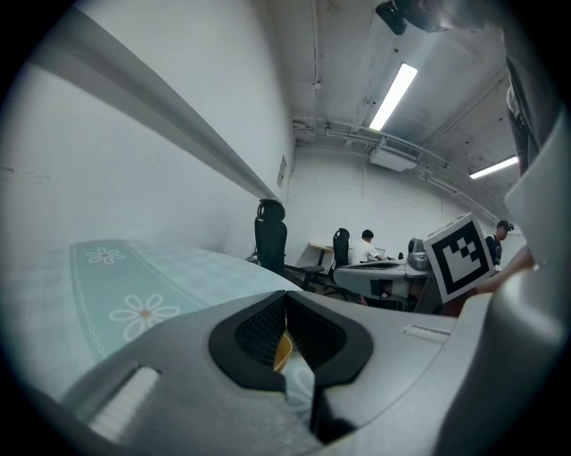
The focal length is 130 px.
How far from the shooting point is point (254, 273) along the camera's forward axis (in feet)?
1.944

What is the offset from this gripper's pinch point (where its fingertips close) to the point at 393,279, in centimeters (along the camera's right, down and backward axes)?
(11.2, 0.7, -1.1)

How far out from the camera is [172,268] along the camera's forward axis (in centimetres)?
40.8

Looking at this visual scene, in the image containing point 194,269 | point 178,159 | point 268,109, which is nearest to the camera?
point 194,269

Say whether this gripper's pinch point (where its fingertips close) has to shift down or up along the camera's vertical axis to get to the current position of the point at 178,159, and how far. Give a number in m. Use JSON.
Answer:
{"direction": "up", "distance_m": 0.468}

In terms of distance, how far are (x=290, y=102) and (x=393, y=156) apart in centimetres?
239.7

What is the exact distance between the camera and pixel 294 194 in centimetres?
318.1

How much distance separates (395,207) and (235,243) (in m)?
3.644

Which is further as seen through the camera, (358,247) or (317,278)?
(317,278)

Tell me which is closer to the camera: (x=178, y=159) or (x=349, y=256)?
(x=178, y=159)

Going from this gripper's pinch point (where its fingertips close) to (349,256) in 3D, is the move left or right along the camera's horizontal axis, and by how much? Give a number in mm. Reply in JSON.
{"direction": "right", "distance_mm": 996}

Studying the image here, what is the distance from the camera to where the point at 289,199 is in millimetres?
3191

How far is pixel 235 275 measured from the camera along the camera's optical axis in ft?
1.723

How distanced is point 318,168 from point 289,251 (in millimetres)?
2144

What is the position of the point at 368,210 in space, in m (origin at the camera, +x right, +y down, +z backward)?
(1.980, -0.359, -2.896)

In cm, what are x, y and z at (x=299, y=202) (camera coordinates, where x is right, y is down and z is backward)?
(32.6, -54.9, -314.7)

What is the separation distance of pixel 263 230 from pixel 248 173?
76.3cm

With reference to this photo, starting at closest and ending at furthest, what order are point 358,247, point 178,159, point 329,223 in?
point 178,159 → point 358,247 → point 329,223

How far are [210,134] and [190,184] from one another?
14.86 inches

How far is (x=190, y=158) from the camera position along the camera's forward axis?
749 mm

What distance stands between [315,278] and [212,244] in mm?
2211

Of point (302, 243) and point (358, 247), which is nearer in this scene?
point (358, 247)

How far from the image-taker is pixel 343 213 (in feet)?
9.761

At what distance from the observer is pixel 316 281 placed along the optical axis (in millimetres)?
2594

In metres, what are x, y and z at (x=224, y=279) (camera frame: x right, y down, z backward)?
(-0.233, 0.205, -0.468)

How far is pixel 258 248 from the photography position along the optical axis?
1.279m

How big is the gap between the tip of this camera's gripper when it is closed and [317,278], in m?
2.907
